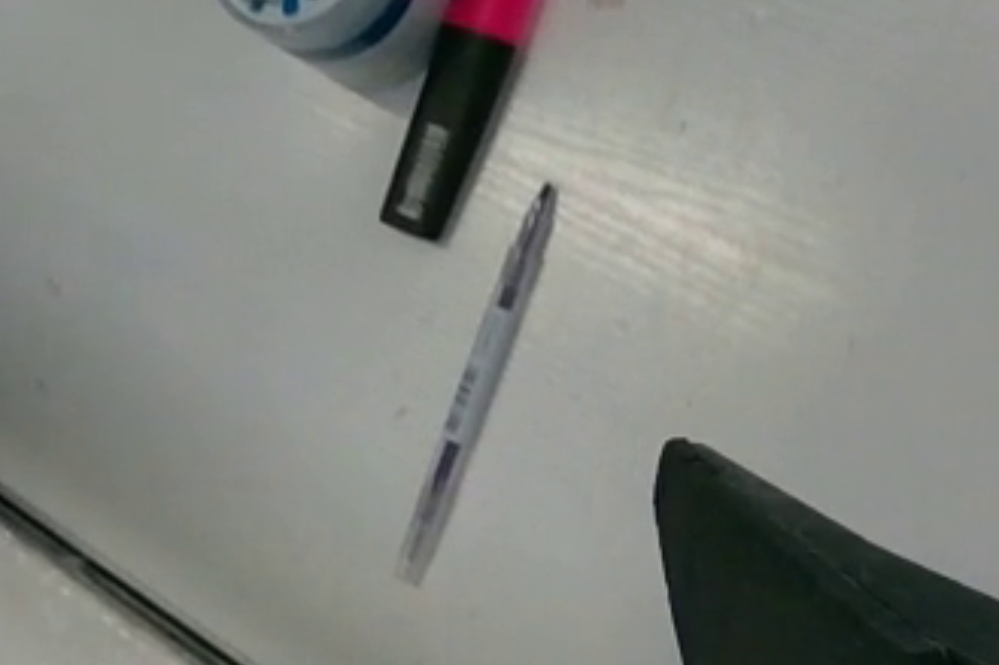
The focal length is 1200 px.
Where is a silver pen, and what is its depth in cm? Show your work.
Pixel: (523, 262)
Opposite edges: (407, 582), (549, 188)
Size in the image = √((549 - 407)² + (582 - 188)²) = 419 px
True size ≈ 14.4 cm
Distance from the camera = focal length × true size / size in the image = 1200 × 14.4 / 419 = 41.2 cm
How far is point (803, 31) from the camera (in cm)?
37.3
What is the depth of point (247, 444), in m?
0.45
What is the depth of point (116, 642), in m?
0.46
